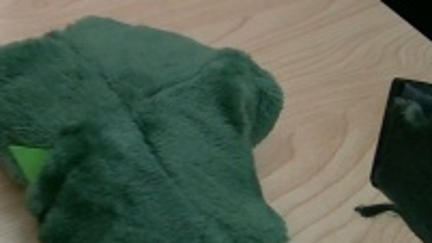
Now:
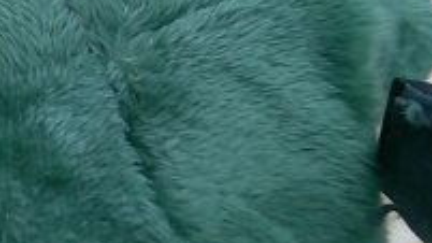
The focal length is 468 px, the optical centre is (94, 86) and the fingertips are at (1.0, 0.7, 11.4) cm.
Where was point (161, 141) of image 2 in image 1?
[158, 141]
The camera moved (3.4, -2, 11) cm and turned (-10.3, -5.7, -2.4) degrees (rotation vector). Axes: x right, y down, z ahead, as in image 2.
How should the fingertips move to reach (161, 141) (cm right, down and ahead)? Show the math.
Same point in image 1: (158, 141)
Lens distortion: small
With the camera's turn undone = (158, 141) rotated by (10.3, 5.7, 2.4) degrees = (205, 60)
Shift in y = 60 - 141 = -81 px
Pixels from centre = 60 - 86 = -26 px
Depth = (focal length * move down - pixels from centre * move ahead) / shift = (468 * (-2) - (-26) * 11) / (-81) = (-936 - (-286)) / (-81) = -650 / (-81) = 8.0 cm
Right of the camera = (x - centre x) * depth / focal length = (161 - 94) * 8.0 / 468 = 1.1 cm
Down from the camera = (y - centre y) * depth / focal length = (141 - 86) * 8.0 / 468 = 0.9 cm
From the fingertips = (right, down, depth) - fingertips = (1.1, 0.9, 8.0) - (1.0, 0.7, 11.4) = (0.1, 0.2, -3.4) cm
Would the fingertips close on that exact spot? maybe
